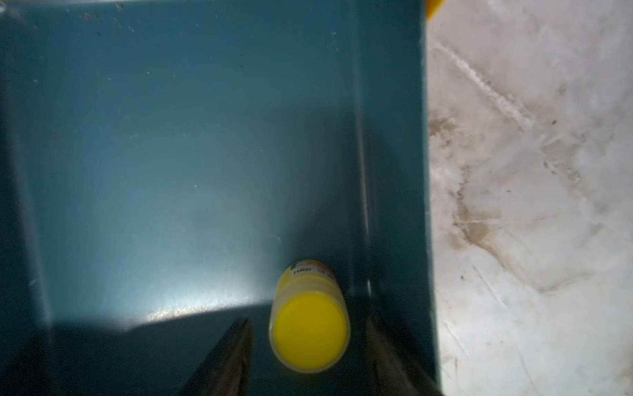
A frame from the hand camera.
Point [570, 138] sits 13 cm from the camera.
Seen from the camera, point [502, 364] lies at a depth of 14 cm.
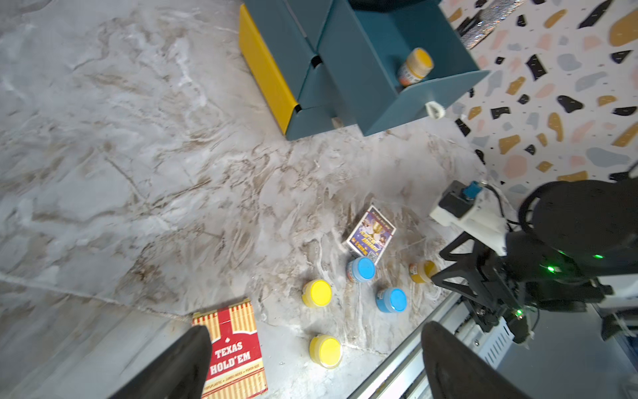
Point [349, 101] sits 25 cm from the camera.
Seen from the camera, point [394, 180] lies at a depth of 47 cm.
